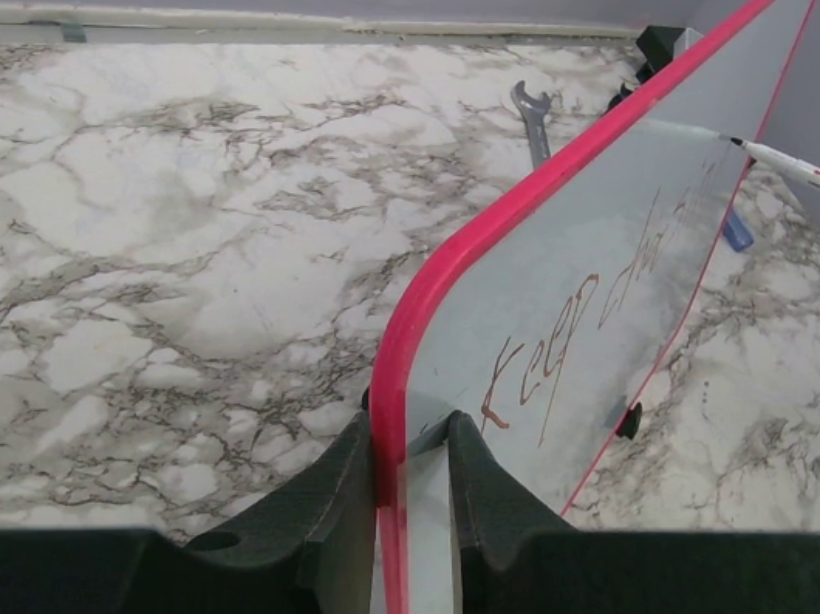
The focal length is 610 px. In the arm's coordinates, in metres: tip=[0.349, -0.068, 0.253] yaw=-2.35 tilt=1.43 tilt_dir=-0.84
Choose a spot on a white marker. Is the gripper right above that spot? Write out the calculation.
White marker: pixel (799, 169)
Going straight down, the gripper lands at: (414, 427)
Gap right in the image ~ 0.213 m
Gap up in the image ~ 0.183 m
Image right, in the arm's axes = (cos(yaw), sin(yaw)) = (cos(-2.35), sin(-2.35)) = (-0.703, -0.711)
Image up, in the arm's axes = (-sin(yaw), cos(yaw)) = (0.711, -0.703)
Move = gap right * image right + gap up * image up = 0.213 * (-0.703, -0.711) + 0.183 * (0.711, -0.703) = (-0.020, -0.280) m
New position = tip + move = (0.349, -0.068) + (-0.020, -0.280) = (0.329, -0.348) m
Distance to move = sqrt((-0.020)**2 + (-0.280)**2) = 0.281 m
Lined up (within 0.02 m)? 0.281 >= 0.02, so no
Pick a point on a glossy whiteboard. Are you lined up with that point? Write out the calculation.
Glossy whiteboard: pixel (534, 327)
Going straight down, the gripper lands at: (414, 427)
Gap right in the image ~ 0.033 m
Gap up in the image ~ 0.033 m
Image right, in the arm's axes = (cos(yaw), sin(yaw)) = (cos(-2.35), sin(-2.35)) = (-0.703, -0.711)
Image up, in the arm's axes = (-sin(yaw), cos(yaw)) = (0.711, -0.703)
Move = gap right * image right + gap up * image up = 0.033 * (-0.703, -0.711) + 0.033 * (0.711, -0.703) = (0.000, -0.047) m
New position = tip + move = (0.349, -0.068) + (0.000, -0.047) = (0.349, -0.115) m
Distance to move = sqrt(0.000**2 + (-0.047)**2) = 0.047 m
Lined up (within 0.02 m)? 0.047 >= 0.02, so no
